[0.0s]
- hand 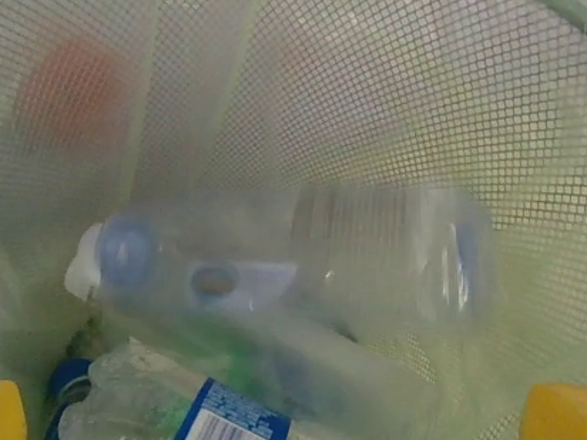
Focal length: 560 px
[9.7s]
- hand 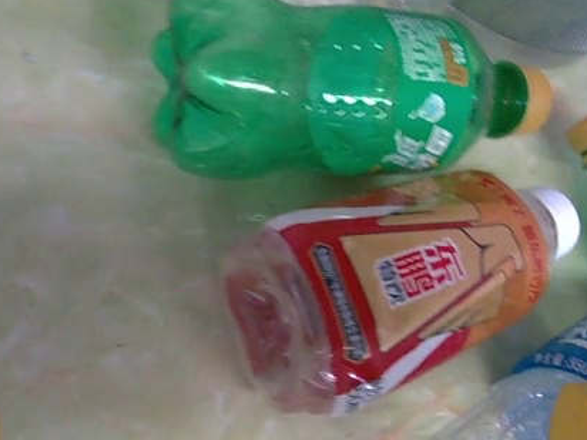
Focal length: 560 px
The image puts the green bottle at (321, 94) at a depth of 17.0cm.
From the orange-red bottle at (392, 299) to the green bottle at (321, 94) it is 6.5cm.
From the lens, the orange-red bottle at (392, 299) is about 15.2cm away.
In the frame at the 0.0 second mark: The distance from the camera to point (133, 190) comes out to 29.2cm.
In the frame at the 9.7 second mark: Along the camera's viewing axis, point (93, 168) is 18.8cm out.
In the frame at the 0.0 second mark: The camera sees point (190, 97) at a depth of 25.6cm.
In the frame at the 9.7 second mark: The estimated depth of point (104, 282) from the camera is 17.7cm.
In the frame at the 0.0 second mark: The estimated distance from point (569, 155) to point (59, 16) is 18.5cm.
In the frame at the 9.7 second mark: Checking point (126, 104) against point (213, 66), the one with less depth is point (213, 66).
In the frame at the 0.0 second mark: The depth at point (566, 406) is 8.2cm.
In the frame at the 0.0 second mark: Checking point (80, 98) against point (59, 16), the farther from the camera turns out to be point (80, 98).
